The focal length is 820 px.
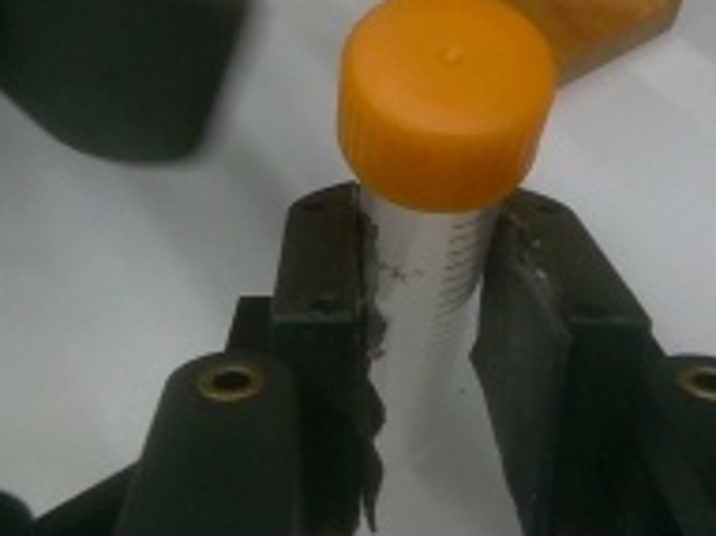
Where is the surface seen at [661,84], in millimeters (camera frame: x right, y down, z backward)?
(105, -64, -280)

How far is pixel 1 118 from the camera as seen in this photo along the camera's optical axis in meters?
0.273

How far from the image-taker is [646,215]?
25.1 cm

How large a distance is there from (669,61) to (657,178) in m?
0.055

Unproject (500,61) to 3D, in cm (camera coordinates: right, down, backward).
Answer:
(1.1, -1.6, -6.4)

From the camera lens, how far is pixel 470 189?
6.8 cm

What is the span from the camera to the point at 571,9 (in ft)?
0.915

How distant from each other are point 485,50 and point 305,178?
197 mm

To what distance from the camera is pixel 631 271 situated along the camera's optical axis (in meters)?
0.240

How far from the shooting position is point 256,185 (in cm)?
25.7

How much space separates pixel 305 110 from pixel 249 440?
221 millimetres

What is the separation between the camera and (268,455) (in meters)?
0.062

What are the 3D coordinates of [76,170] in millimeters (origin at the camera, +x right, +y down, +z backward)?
(-91, -32, -260)

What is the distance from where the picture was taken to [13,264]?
241 mm

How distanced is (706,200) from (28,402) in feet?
0.681

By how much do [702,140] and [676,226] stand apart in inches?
1.52

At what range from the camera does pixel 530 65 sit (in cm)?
6.4
